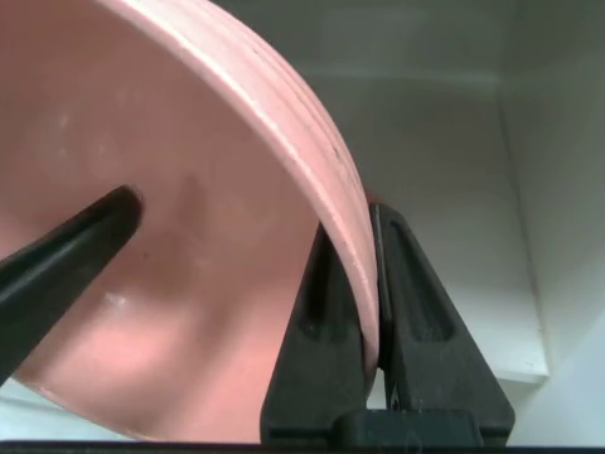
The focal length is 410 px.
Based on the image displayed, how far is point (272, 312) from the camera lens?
145mm

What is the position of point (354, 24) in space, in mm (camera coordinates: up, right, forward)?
(289, 75, 581)

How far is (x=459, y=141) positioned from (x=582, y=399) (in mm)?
388

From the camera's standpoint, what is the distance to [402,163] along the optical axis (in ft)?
1.807

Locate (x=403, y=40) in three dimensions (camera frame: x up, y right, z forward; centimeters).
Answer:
(27.1, 14.8, 58.8)

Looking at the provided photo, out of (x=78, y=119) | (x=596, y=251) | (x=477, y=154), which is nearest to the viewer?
(x=78, y=119)

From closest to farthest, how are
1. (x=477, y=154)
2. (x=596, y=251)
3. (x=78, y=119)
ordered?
1. (x=78, y=119)
2. (x=596, y=251)
3. (x=477, y=154)

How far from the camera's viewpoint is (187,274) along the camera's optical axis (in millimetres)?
163

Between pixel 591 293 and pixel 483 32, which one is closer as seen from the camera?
pixel 591 293

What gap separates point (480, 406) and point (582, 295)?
269 mm

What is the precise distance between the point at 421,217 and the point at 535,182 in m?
0.127

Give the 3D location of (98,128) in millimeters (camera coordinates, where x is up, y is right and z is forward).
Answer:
(33, -67, 141)

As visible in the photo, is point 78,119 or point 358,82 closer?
point 78,119

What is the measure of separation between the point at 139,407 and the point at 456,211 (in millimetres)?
417

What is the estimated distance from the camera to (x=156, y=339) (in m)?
0.163

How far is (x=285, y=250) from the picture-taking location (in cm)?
14.2

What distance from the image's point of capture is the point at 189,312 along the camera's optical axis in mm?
162

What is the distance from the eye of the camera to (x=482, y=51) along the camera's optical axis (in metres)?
0.574

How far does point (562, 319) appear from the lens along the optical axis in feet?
1.008

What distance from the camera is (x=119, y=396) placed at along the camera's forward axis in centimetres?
15.4

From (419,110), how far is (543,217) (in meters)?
0.291

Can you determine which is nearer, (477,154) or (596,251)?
(596,251)

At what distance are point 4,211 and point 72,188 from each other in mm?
22
